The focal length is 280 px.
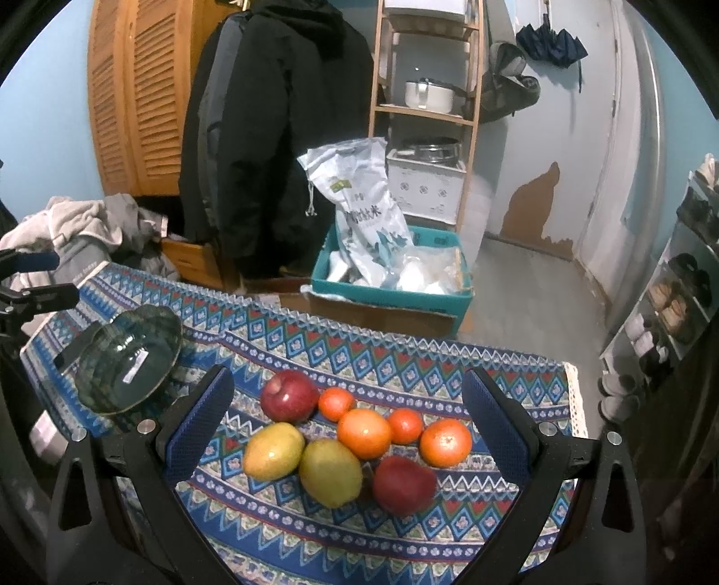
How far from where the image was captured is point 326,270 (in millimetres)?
660

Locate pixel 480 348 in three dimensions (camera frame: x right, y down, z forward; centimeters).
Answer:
(21.1, 9.2, 40.1)

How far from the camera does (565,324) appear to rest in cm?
96.5

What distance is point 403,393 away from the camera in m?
0.370

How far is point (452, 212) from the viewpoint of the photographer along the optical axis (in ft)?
2.368

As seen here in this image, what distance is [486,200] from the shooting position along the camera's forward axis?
969mm

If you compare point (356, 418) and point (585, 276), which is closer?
point (356, 418)

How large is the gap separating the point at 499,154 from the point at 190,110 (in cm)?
105.2

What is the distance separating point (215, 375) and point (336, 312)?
0.523m

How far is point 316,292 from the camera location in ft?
1.948

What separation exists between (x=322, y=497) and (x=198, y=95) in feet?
2.888

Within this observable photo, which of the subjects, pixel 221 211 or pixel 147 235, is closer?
pixel 221 211

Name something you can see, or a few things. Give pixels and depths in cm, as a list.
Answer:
- red apple (289, 395): 29.8 cm
- patterned tablecloth (405, 360): 39.5 cm
- wooden shelf (427, 113): 61.3 cm
- teal box (391, 293): 55.7 cm

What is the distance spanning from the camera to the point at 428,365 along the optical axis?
39.2 centimetres

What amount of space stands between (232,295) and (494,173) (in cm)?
99.7

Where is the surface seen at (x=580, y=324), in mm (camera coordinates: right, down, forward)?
(1094, 156, 958)

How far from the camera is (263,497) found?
0.807 ft
